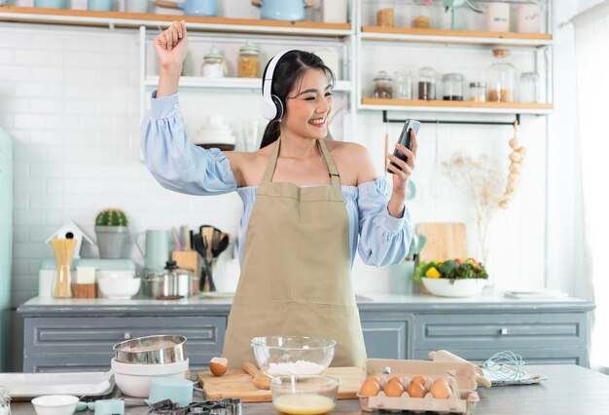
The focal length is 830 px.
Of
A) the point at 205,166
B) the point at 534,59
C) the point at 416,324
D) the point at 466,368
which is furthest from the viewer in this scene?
the point at 534,59

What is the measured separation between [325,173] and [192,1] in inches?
98.5

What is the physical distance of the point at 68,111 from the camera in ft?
17.3

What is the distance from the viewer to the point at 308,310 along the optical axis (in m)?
2.92

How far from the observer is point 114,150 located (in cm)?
529

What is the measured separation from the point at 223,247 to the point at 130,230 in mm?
615

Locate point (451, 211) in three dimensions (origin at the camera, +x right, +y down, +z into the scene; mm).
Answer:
(1007, 30, 5656)

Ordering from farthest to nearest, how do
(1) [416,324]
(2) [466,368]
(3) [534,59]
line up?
(3) [534,59] > (1) [416,324] > (2) [466,368]

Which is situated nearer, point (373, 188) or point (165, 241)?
point (373, 188)

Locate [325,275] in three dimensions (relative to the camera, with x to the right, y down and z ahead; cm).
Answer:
(7, 24, 295)

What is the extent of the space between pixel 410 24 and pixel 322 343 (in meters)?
3.66

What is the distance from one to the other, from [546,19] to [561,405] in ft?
13.2

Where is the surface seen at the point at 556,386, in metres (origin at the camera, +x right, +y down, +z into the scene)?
(0.79, 0.56, 2.59)

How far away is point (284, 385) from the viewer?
2123 mm

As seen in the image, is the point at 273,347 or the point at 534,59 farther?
the point at 534,59

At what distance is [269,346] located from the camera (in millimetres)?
2441

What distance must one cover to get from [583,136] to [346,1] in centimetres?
178

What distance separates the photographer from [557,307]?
16.2ft

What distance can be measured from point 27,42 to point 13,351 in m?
1.92

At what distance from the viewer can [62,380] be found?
251 centimetres

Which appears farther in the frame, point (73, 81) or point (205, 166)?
point (73, 81)

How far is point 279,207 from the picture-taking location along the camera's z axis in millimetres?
2980

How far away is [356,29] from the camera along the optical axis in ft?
17.4
